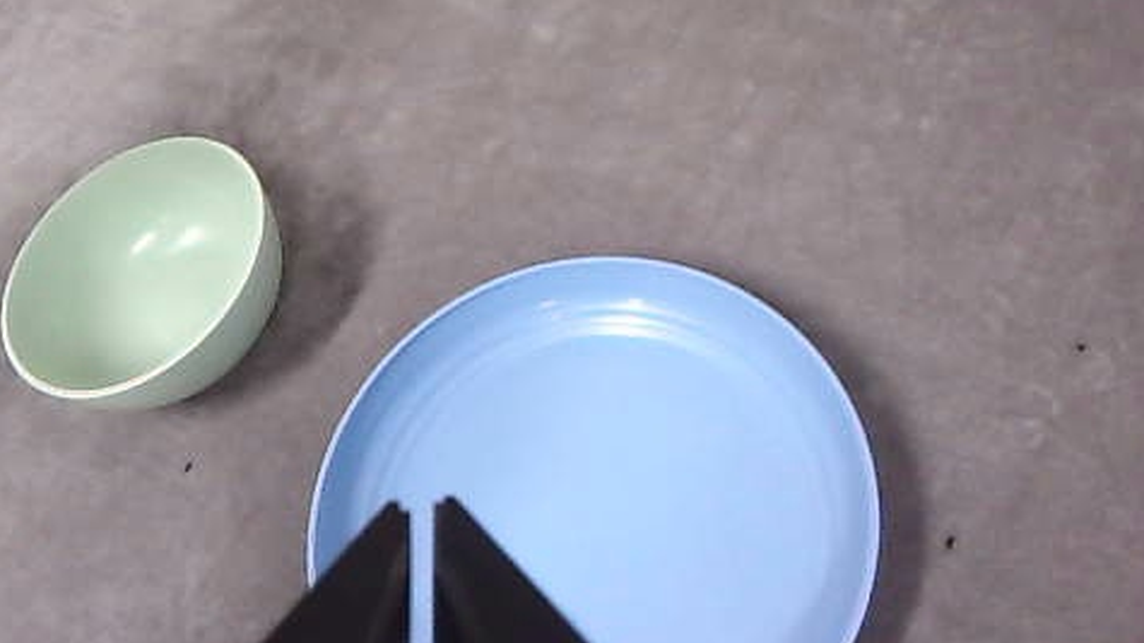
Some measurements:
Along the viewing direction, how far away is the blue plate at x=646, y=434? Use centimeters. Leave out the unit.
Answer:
40.2
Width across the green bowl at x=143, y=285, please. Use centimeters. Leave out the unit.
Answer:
13.7
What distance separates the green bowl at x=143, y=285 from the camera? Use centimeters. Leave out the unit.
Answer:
54.6
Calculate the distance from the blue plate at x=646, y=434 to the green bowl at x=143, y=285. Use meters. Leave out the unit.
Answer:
0.271
